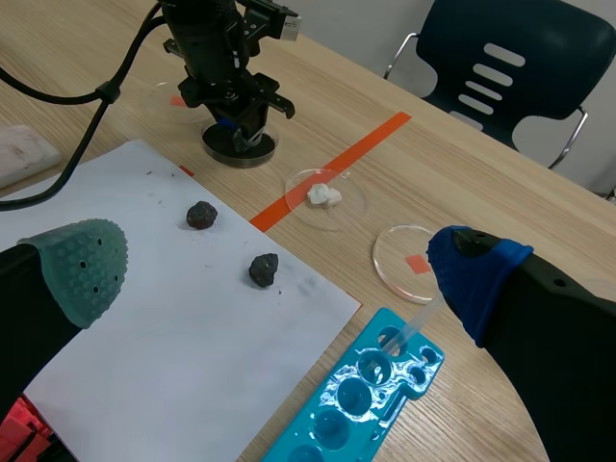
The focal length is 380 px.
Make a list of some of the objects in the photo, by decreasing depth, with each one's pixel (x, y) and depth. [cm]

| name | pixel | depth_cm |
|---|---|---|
| dark blue chair | [497, 64] | 101.9 |
| clear petri dish | [164, 101] | 46.5 |
| clear petri dish | [213, 144] | 42.5 |
| clear petri dish | [346, 215] | 40.2 |
| white rock | [334, 197] | 40.0 |
| white rock | [318, 194] | 39.6 |
| clear petri dish | [399, 258] | 37.7 |
| red plastic object | [417, 263] | 37.7 |
| white block | [24, 153] | 35.7 |
| dark rock | [202, 215] | 34.2 |
| dark rock | [262, 270] | 31.6 |
| white paper sheet | [212, 323] | 29.6 |
| blue plastic tray | [350, 413] | 20.5 |

